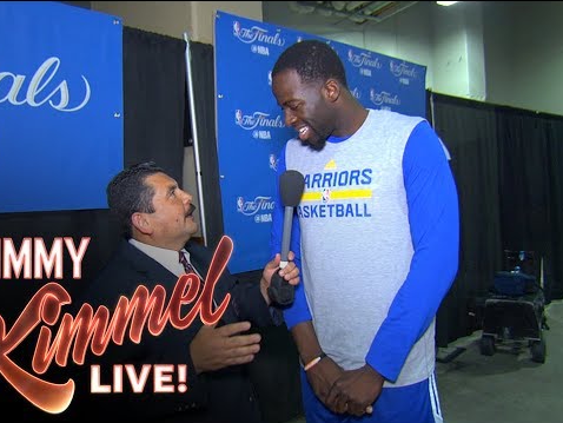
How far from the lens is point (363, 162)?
1282mm

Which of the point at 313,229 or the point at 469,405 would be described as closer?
the point at 313,229

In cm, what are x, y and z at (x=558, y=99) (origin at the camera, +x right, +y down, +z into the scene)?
(726, -293, 1168)

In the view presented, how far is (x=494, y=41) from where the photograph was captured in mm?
12589

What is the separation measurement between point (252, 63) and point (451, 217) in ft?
5.66

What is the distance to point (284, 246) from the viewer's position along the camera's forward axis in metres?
1.24

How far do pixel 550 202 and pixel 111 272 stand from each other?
6319 mm

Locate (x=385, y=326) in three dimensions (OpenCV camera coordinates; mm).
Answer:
(277, 306, 1188)

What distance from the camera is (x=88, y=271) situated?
6.93 feet

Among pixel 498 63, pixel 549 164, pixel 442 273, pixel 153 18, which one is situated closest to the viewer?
pixel 442 273

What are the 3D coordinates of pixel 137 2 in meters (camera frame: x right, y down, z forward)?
(-1.05, -1.52, 3.30)

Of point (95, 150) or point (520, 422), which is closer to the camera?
point (95, 150)

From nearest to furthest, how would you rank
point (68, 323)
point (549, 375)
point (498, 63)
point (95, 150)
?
point (68, 323), point (95, 150), point (549, 375), point (498, 63)

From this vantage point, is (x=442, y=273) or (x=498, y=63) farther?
(x=498, y=63)

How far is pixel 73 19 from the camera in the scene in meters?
1.99

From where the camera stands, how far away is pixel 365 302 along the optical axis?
1.30 metres

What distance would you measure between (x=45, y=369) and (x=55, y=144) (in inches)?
37.6

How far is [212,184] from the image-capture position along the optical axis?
252 cm

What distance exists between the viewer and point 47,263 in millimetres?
1591

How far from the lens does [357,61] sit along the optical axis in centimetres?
320

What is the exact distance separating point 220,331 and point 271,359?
1.54m

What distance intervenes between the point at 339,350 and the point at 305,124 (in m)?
0.69

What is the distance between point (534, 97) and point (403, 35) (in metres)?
4.95
